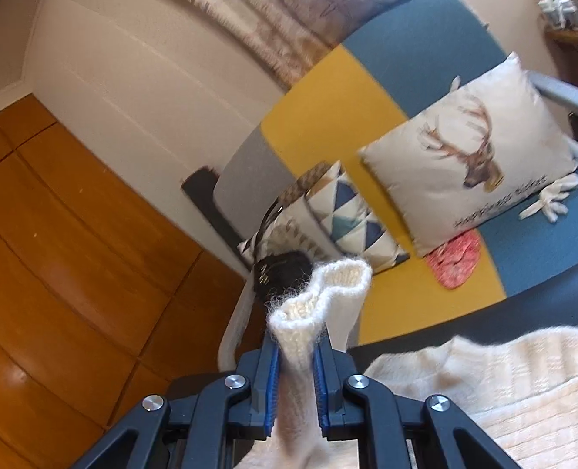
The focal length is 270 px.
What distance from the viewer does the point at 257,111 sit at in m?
0.991

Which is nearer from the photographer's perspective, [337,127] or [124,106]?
[337,127]

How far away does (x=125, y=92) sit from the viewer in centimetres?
101.0

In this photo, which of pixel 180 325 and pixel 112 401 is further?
pixel 180 325

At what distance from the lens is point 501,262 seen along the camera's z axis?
1.440 ft

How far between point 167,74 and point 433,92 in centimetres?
103.2

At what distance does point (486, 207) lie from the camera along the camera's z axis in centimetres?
49.8

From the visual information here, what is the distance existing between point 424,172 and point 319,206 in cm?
28.5

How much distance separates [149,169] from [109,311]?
2.487 feet

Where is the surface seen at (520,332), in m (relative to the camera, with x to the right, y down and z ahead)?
(0.242, 0.095, 0.187)

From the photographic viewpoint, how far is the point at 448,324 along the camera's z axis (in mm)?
284

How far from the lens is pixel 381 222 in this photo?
28.13 inches

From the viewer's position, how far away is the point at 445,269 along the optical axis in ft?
1.807

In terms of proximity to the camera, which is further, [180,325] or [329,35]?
[180,325]

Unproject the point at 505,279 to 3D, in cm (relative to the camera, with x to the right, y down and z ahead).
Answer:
(43.8, 8.0, 40.7)

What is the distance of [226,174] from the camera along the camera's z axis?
99.9cm

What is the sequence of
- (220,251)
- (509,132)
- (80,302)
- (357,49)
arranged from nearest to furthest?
(509,132) → (357,49) → (80,302) → (220,251)

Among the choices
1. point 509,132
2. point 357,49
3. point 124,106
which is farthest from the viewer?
point 124,106

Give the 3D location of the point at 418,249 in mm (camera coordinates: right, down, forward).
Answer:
(342, 34, 650)

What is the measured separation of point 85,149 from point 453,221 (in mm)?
1859

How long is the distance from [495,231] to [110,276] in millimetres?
1487

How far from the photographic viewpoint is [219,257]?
1.597m

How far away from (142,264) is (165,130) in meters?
0.683
